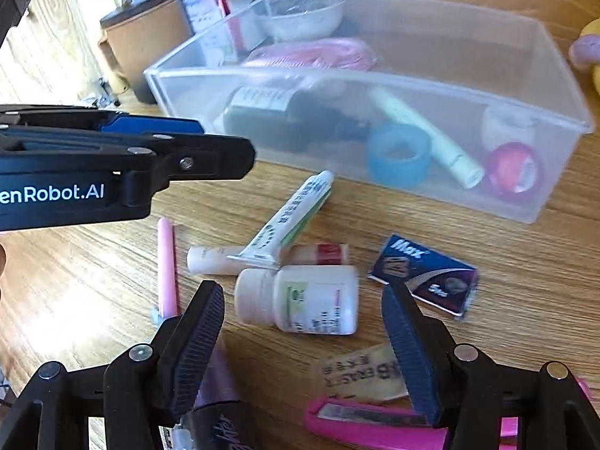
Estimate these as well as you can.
Tell me how wide the small white bottle at (314, 299) is. Roughly is fine.
Answer: I'd estimate 27 millimetres.
I need to know which of the small white bottle at (314, 299) and the blue tape roll at (397, 147) is farther from the camera.
Answer: It's the blue tape roll.
